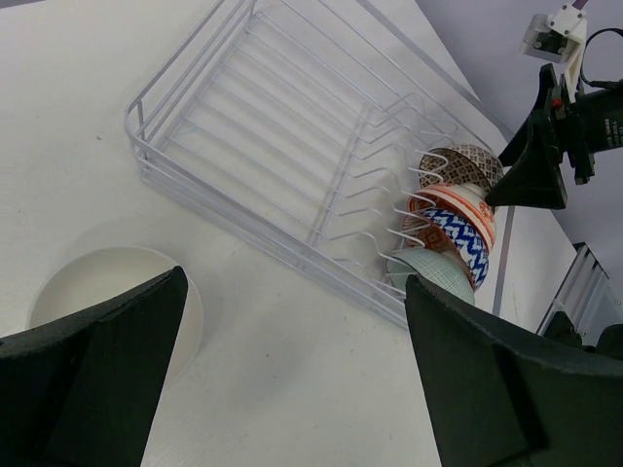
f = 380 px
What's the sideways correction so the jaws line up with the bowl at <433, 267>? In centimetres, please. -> 12.5 to the right
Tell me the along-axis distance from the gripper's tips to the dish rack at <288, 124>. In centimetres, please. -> 32.9
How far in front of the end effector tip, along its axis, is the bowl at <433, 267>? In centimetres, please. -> 13.4
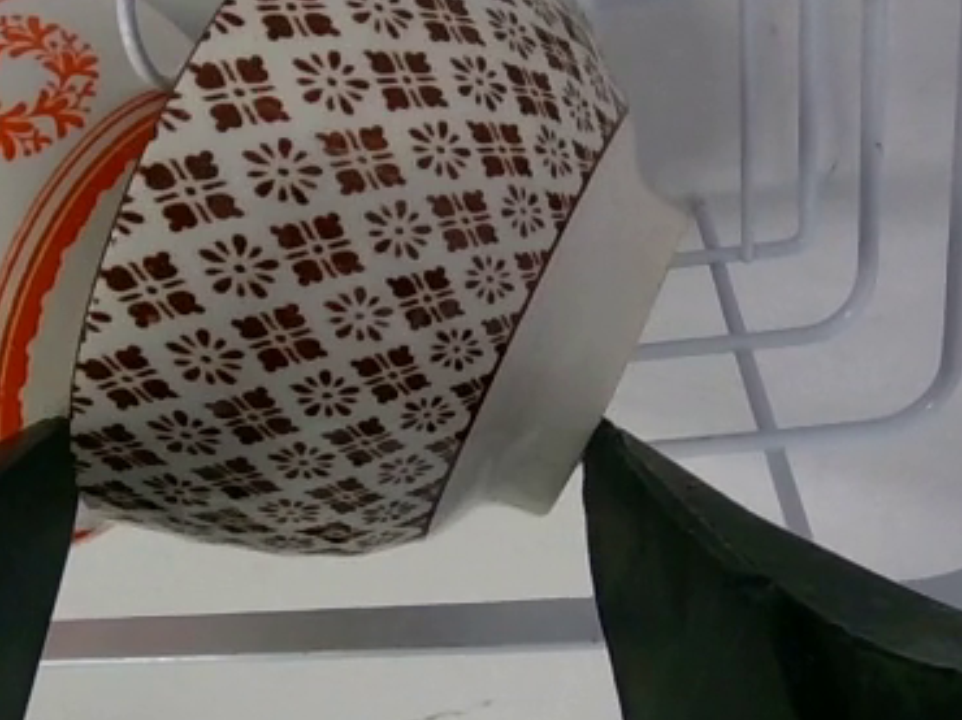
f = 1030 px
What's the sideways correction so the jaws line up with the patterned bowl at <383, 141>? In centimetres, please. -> 0.8 to the right
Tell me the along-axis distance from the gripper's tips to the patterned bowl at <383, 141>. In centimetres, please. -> 1.0
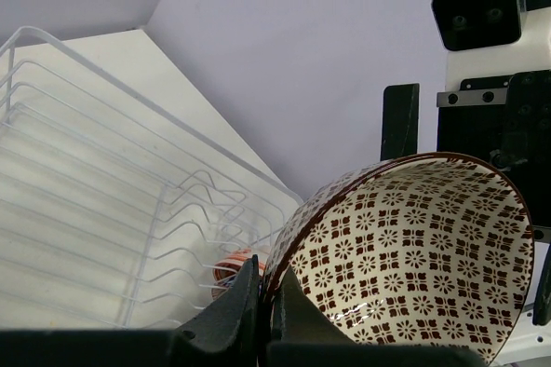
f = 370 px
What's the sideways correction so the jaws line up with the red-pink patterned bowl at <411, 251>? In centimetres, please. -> 6.8 to the right
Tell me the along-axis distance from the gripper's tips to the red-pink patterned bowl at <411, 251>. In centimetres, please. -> 2.5
